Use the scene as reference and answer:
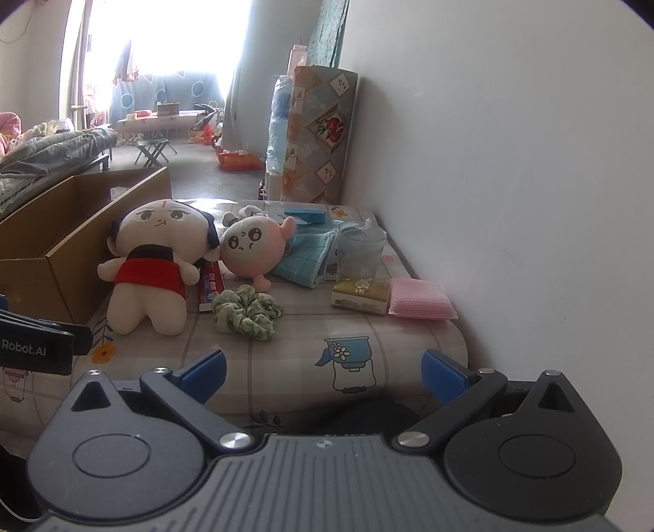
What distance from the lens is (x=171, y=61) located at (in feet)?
8.79

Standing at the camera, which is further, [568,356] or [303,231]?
[303,231]

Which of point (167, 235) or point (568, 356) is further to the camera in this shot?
point (167, 235)

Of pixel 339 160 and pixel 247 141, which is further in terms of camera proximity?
pixel 247 141

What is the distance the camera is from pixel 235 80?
2.11 meters

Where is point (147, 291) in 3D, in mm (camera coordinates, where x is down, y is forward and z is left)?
(14, 300, 200)

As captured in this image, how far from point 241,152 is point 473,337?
7.878 ft

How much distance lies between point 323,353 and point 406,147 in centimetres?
44.4

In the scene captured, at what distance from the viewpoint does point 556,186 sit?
224 mm

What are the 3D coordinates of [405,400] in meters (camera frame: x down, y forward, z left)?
(0.132, 0.311, -0.087)

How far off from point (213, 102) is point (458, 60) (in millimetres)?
3663

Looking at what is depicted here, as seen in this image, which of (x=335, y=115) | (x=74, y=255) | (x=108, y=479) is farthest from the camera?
(x=335, y=115)

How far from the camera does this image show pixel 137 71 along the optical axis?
2.51 metres

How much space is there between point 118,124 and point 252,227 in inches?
102.57

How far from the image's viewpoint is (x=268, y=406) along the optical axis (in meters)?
0.28

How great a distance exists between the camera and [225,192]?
1859mm

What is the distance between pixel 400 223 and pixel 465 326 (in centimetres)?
27.5

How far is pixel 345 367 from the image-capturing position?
0.30 m

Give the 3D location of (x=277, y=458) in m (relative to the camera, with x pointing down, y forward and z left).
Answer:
(0.037, 0.055, 0.010)

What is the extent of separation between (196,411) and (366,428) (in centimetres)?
21.5

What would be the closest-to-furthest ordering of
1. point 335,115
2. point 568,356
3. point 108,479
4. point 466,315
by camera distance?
point 108,479 < point 568,356 < point 466,315 < point 335,115

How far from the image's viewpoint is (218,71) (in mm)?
2927

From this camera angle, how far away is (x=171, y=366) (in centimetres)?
27.0
